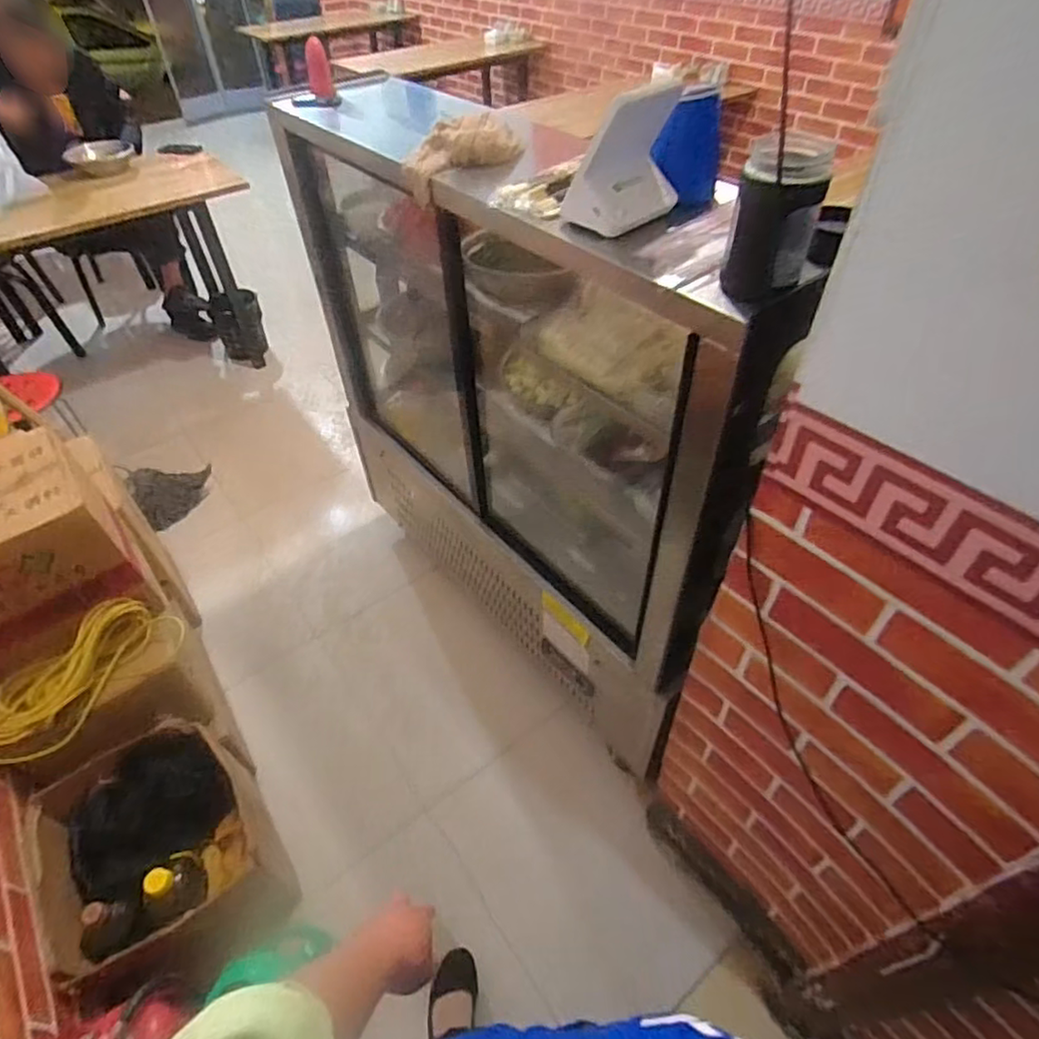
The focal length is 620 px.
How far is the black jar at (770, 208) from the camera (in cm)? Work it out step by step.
Endpoints: (797, 132), (751, 306)
Physical size: about 16.8 cm
Size in the image = sqrt((797 - 751)^2 + (306 - 132)^2) = 180 px
Depth = focal length * physical size / size in the image = 620 * 16.8 / 180 = 57.9 cm
